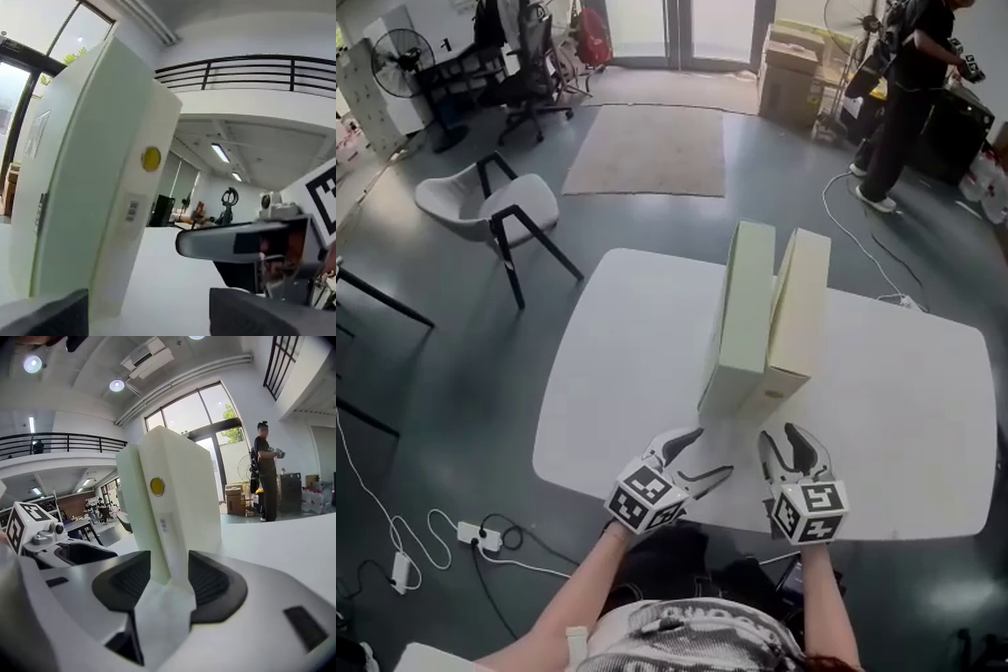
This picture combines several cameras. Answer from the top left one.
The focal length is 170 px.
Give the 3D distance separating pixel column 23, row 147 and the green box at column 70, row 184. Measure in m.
3.395 meters
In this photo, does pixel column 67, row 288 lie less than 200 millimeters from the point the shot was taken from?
yes
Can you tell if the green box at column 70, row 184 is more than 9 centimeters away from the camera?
yes
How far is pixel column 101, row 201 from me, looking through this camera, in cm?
14.4 centimeters
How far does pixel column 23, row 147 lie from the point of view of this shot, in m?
2.417 meters
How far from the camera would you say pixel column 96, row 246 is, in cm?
14.2 centimeters
